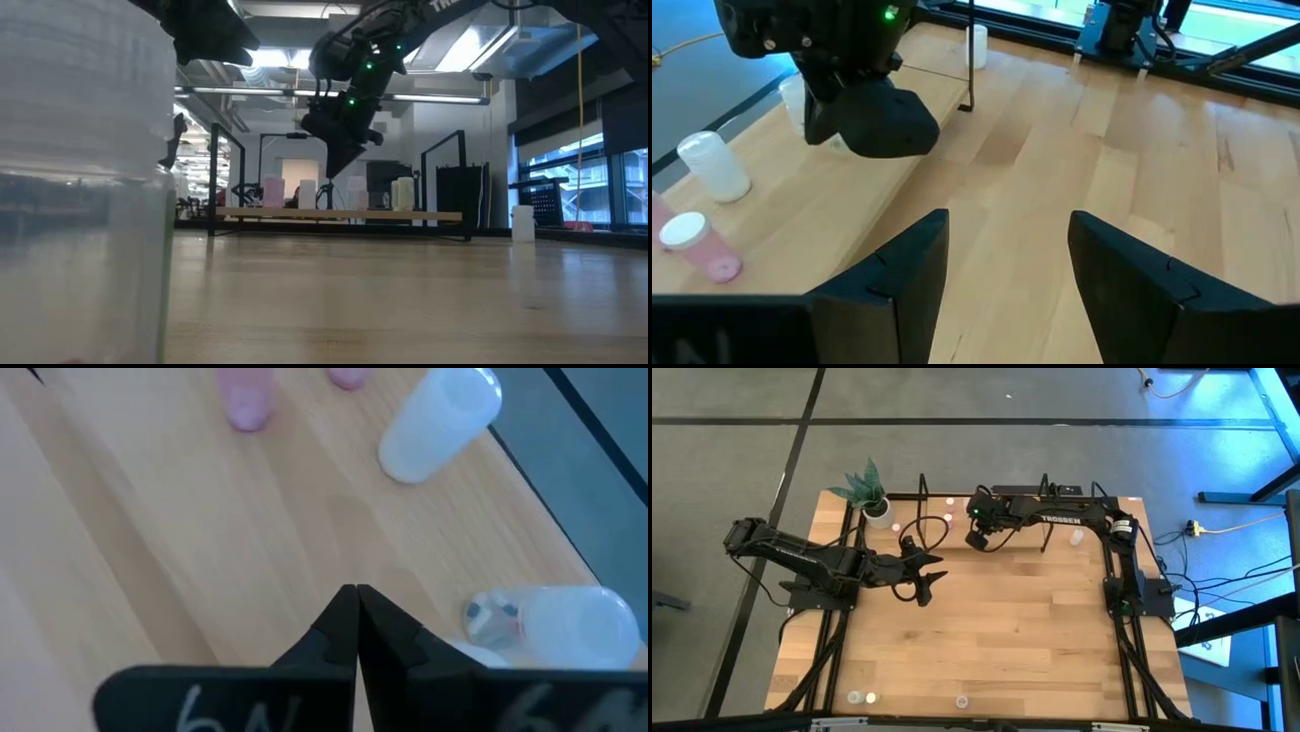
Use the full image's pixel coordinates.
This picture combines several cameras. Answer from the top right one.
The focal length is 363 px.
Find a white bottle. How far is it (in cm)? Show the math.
Position in the image: (714, 165)
Edge pixels: (691, 135), (738, 198)
Size in the image = √((738 - 691)² + (198 - 135)²) = 79 px
True size ≈ 6.6 cm
Depth = focal length · true size / size in the image = 363 · 6.6 / 79 = 30.3 cm
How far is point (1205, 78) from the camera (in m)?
0.56
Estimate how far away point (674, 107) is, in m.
1.84
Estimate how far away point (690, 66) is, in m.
2.12
